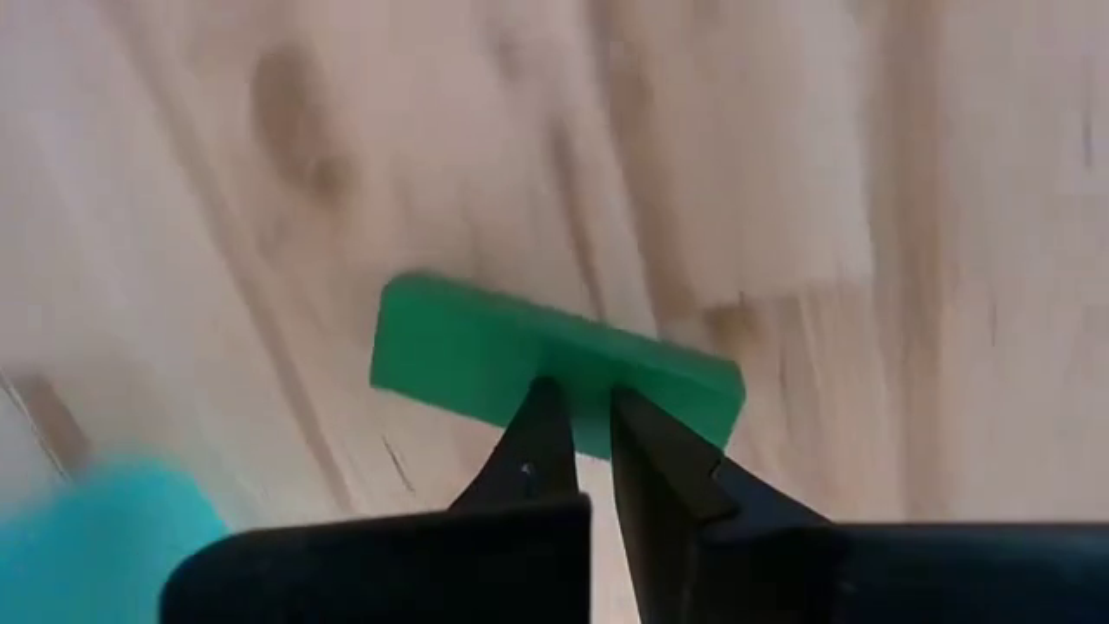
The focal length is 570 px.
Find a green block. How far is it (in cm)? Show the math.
Pixel: (453, 338)
Opposite edges: (376, 323), (731, 429)
Apparent span = sqrt((731 - 376)^2 + (429 - 323)^2) = 370 px
Actual span: about 7.7 cm
Depth = focal length * actual span / apparent span = 570 * 7.7 / 370 = 11.9 cm
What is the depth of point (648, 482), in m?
0.08
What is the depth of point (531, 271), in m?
0.12
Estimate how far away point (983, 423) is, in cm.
11.4
